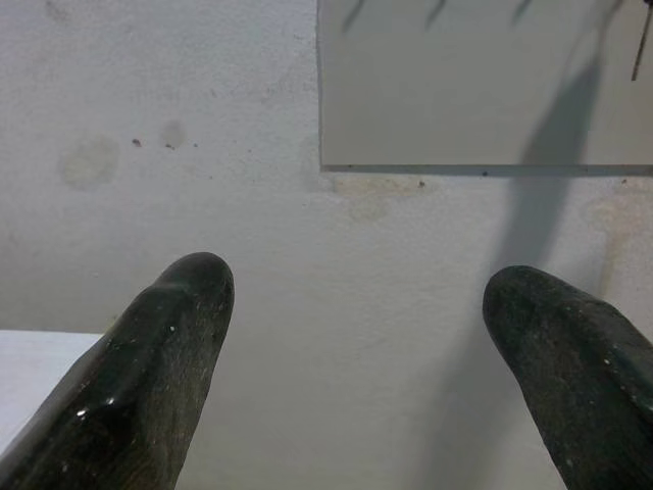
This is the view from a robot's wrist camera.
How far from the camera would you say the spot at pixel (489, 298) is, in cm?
10cm
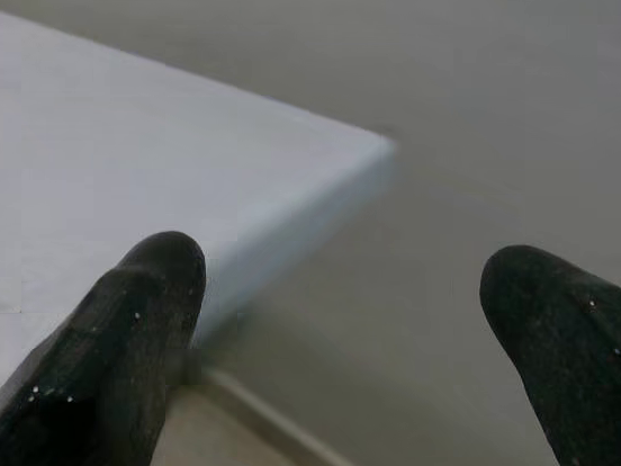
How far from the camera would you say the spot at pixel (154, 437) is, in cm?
8cm
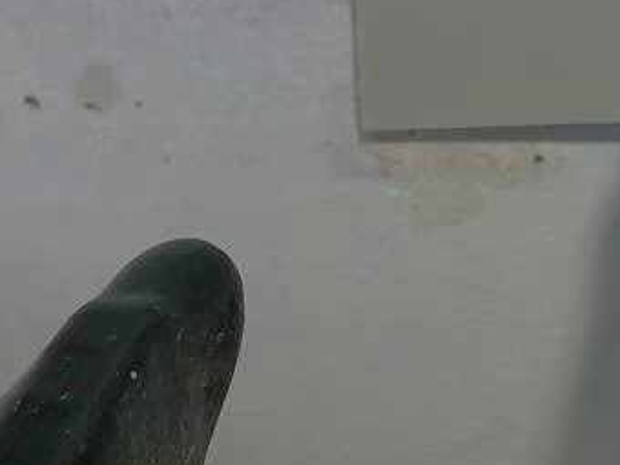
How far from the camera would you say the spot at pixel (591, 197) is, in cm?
38cm
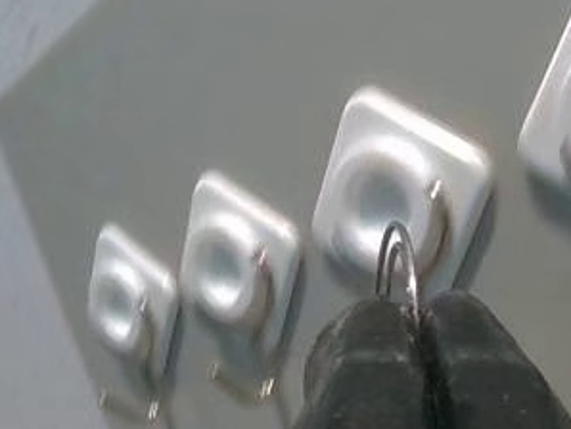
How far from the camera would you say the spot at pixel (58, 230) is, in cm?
29cm
